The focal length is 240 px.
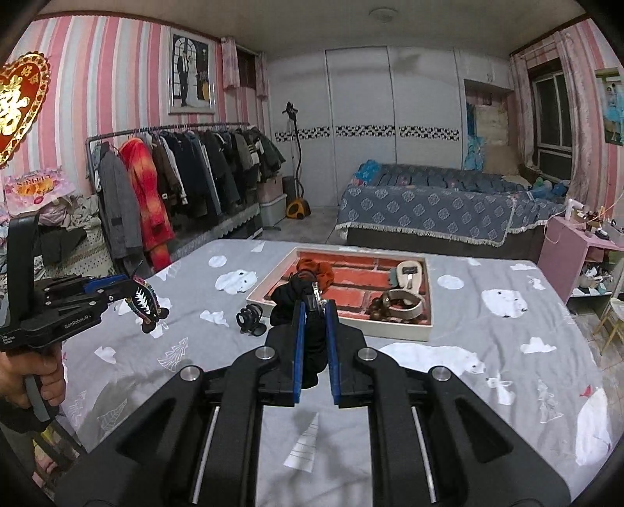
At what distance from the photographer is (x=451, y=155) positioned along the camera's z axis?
9.395 ft

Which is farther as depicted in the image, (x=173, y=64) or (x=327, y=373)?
(x=173, y=64)

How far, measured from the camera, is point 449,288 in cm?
44.4

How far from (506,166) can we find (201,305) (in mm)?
3933

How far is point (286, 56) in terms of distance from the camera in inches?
113.23

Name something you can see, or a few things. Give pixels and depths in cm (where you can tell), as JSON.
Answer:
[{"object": "watch", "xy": [406, 306]}, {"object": "black scrunchie", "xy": [295, 296]}, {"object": "orange scrunchie", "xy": [316, 269]}, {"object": "tray", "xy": [394, 335], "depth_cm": 34.7}]

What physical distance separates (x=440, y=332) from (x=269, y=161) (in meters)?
2.570

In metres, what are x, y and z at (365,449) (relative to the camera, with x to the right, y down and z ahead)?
(0.059, 0.221, 0.190)

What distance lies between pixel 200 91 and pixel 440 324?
289.7cm

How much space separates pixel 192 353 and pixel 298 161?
3439 mm

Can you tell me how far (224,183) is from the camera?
192.6 centimetres

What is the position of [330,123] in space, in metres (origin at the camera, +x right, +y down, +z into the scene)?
(0.282, -1.858, 3.232)

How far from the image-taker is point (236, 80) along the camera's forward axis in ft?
7.664

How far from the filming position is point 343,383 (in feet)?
0.214

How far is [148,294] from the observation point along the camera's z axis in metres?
0.233

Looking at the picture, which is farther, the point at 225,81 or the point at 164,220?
the point at 225,81

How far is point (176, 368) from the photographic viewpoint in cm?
31.0
